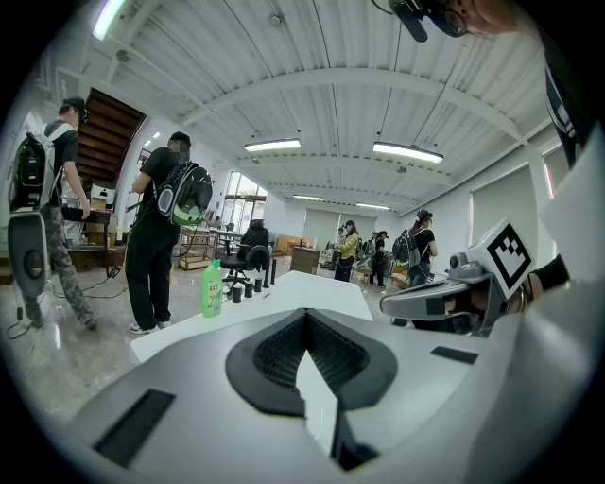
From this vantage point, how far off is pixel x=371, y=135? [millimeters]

roughly 1958 mm

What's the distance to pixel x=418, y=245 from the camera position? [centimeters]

roughly 145.5 cm

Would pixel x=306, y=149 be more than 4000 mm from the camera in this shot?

no

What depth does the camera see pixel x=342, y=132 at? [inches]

roughly 81.9 in

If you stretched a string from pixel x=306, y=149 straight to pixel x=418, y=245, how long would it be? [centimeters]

roughly 276.5 cm

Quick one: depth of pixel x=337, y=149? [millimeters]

roughly 2594 mm

